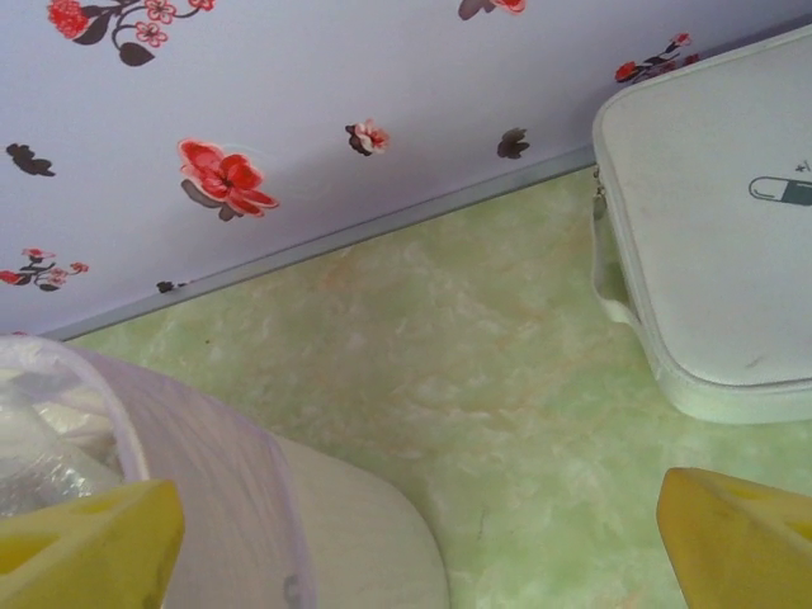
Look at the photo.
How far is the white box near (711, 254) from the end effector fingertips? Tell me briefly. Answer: Around 11.8 in to the white box near (711, 254).
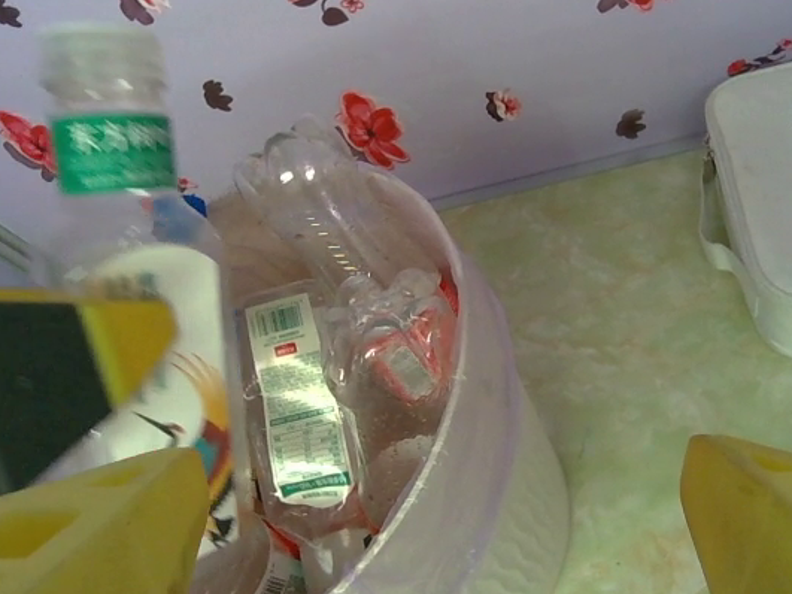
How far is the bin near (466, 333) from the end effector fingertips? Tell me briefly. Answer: Around 5.8 in to the bin near (466, 333).
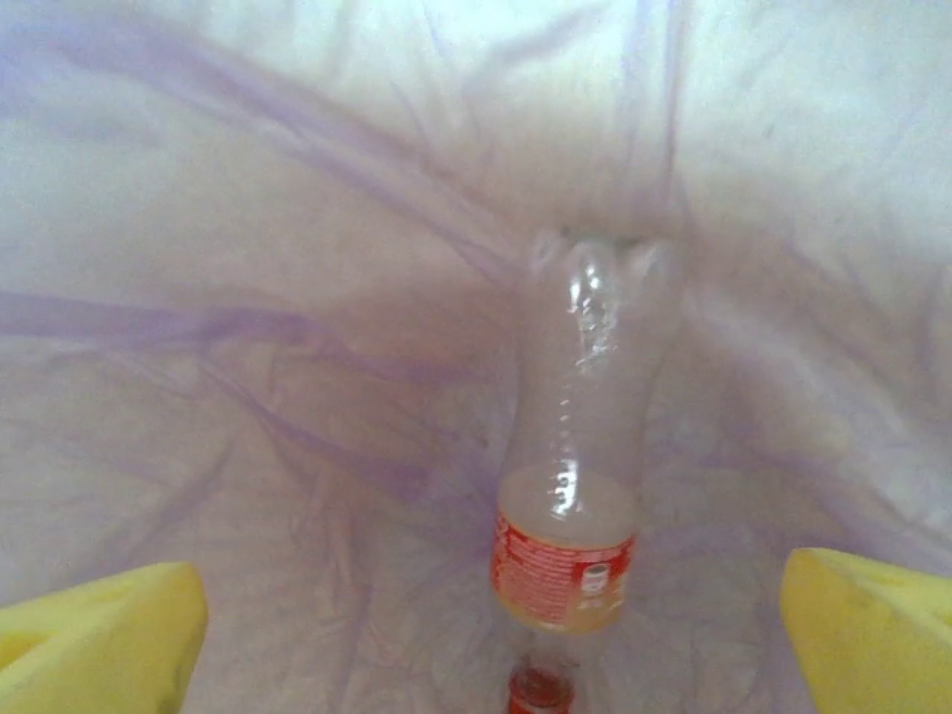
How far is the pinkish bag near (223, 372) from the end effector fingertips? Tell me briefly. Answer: Around 5.7 in to the pinkish bag near (223, 372).
